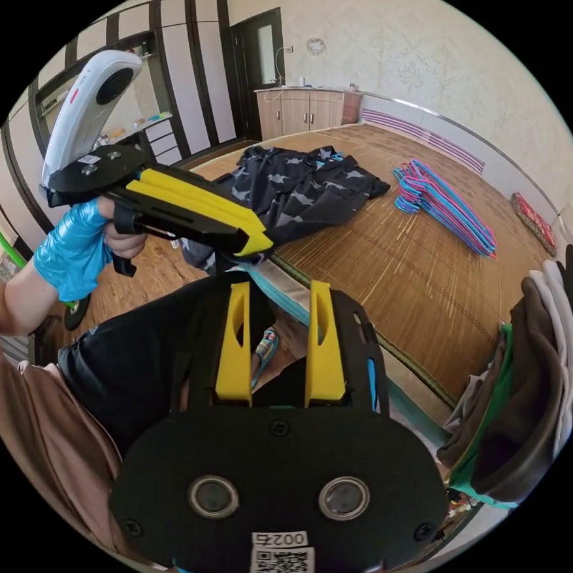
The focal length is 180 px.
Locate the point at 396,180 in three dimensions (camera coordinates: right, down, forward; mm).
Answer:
(670, -642, 893)

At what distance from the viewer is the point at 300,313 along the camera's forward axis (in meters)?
0.468

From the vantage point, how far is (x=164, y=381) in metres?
0.289

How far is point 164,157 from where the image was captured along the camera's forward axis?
9.863ft

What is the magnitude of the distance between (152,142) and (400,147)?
14.848ft

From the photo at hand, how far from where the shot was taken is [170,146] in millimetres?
2915

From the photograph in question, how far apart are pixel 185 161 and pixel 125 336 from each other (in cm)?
490.2

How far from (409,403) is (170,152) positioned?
519.4cm

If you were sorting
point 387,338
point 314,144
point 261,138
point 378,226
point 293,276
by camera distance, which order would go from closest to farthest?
point 387,338, point 293,276, point 378,226, point 314,144, point 261,138

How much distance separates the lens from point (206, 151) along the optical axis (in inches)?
145.21

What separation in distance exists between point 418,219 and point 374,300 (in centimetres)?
54.7

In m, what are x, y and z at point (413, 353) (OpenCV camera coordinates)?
(0.326, 0.169, 0.389)

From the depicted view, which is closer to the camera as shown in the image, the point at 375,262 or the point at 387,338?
the point at 387,338

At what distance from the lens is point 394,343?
1.329 ft

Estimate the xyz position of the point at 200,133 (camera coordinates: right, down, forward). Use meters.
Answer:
(-2.023, -3.674, 3.213)

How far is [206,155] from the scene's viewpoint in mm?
3726

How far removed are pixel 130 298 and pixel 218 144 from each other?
14.595ft

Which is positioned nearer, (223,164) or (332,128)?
(223,164)

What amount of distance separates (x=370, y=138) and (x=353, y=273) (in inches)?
79.11

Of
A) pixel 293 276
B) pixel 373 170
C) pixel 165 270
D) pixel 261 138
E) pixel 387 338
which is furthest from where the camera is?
pixel 261 138

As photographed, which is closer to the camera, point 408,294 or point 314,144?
point 408,294

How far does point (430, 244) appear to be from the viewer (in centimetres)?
60.3

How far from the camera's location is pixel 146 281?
165.1cm
